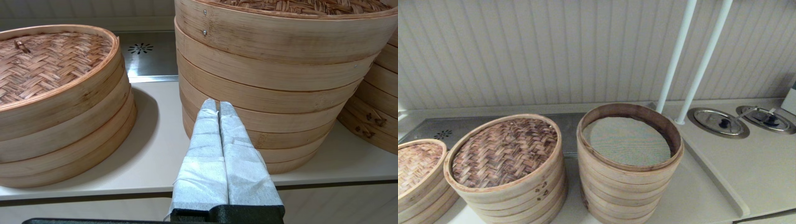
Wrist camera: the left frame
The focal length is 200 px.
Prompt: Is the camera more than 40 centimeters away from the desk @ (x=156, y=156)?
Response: no

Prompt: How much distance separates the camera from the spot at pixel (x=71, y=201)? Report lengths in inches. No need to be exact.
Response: 12 inches

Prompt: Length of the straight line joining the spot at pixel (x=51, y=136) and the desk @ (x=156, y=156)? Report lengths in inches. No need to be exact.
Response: 6 inches

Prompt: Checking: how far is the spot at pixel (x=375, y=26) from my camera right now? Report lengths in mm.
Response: 170 millimeters

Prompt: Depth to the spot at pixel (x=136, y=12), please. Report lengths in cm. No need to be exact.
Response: 77 centimeters

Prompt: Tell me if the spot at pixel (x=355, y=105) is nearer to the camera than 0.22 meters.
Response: no

